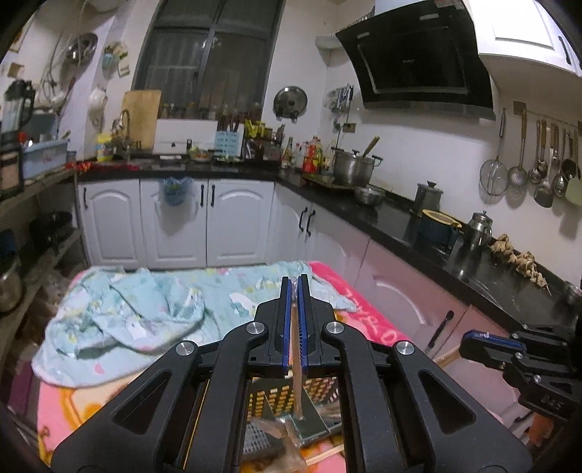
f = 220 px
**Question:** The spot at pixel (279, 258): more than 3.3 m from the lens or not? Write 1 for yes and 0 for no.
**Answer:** 0

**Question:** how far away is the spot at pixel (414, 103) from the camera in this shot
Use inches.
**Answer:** 37 in

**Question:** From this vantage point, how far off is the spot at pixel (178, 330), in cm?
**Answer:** 34 cm

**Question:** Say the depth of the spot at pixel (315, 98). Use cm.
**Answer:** 175 cm

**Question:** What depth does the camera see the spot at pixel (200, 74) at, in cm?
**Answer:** 142 cm

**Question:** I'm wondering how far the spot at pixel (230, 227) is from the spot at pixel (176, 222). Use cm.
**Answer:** 34 cm

